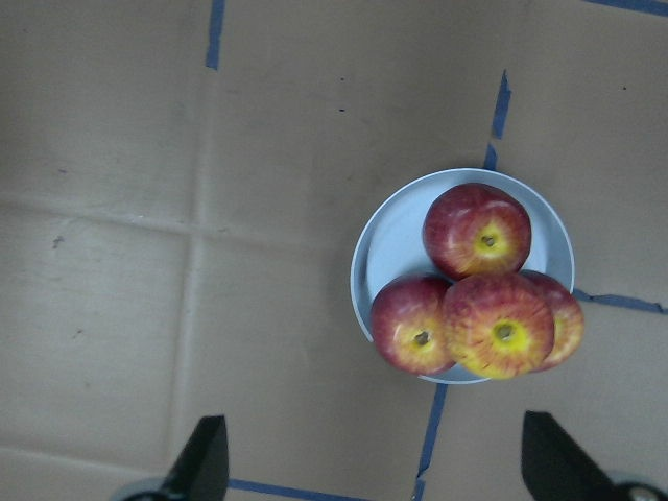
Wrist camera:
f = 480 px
how should the end effector move to reach the plate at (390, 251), relative to itself
Give it in m. No need to be exact. Return JSON. Positive means right and down and forward.
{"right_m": 0.03, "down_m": -0.03, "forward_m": 0.26}
